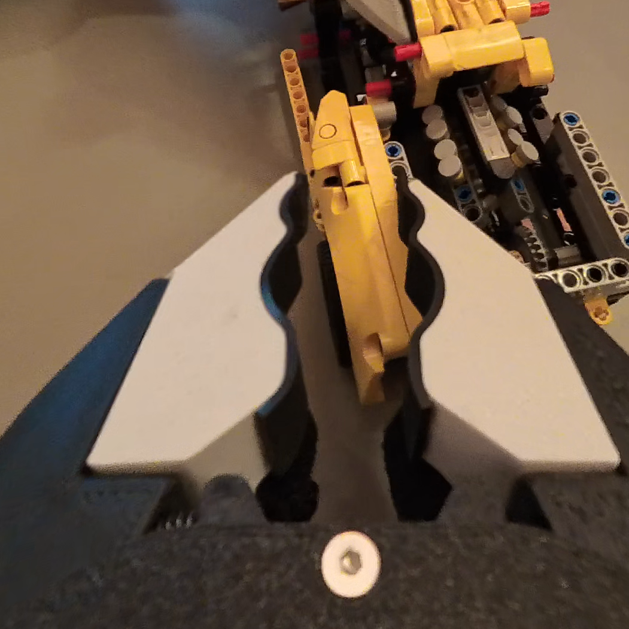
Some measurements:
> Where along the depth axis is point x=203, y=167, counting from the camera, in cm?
Close to 21.5 cm.
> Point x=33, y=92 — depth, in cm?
It's about 23.6 cm away.
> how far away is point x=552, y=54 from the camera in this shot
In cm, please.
Maybe 20.9 cm.
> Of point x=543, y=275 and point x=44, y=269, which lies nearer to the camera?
It looks like point x=543, y=275 is nearer.
